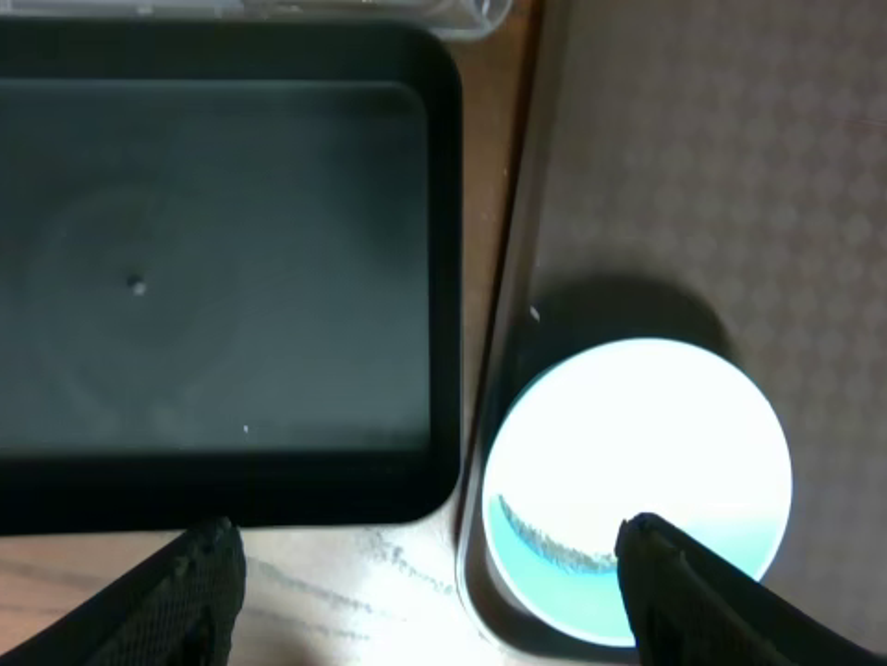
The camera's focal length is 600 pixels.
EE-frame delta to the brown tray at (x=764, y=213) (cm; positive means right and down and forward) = [+15.2, -0.3, +19.4]
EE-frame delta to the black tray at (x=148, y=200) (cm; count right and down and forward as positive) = [-11.6, -1.2, +17.9]
